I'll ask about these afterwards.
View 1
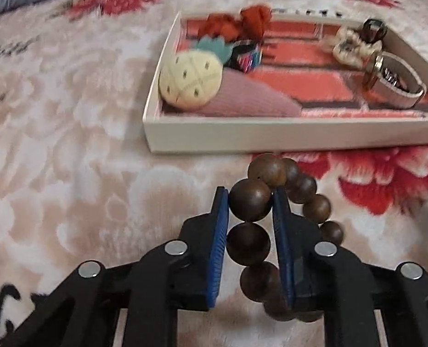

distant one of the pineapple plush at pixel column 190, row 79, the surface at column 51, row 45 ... surface at column 51, row 45
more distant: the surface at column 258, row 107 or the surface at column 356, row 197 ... surface at column 258, row 107
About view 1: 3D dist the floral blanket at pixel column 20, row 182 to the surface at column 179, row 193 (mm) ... 147
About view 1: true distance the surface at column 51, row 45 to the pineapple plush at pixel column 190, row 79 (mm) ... 320
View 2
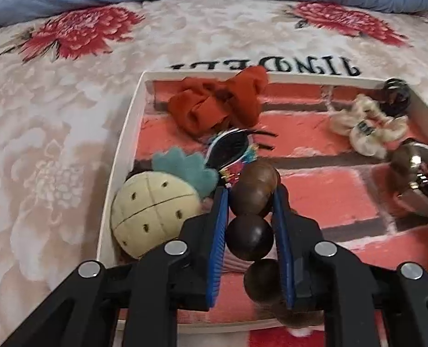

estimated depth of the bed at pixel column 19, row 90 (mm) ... 313
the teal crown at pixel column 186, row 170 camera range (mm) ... 175
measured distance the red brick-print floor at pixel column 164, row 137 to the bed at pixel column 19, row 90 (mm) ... 243
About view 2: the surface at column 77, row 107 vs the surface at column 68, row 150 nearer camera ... surface at column 68, row 150
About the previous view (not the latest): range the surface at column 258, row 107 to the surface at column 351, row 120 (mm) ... 81
